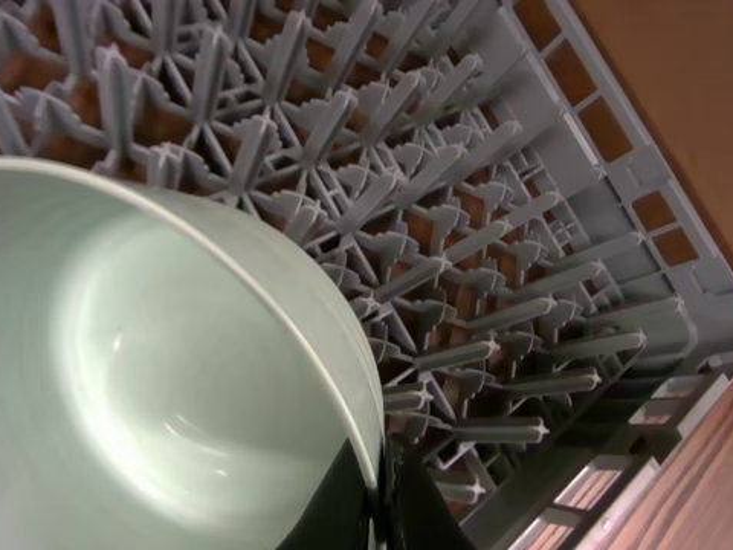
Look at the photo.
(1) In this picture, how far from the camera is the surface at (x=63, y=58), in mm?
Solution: roughly 295 millimeters
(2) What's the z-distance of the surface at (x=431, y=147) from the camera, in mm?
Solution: roughly 388 millimeters
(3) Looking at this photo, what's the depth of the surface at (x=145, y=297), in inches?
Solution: roughly 5.4 inches
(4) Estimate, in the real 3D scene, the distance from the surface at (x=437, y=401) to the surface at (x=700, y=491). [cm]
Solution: roughly 28.9 centimeters
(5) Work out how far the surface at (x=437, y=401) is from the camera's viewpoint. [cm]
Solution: roughly 33.3 centimeters
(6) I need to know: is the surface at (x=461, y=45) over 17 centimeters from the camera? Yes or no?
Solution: yes
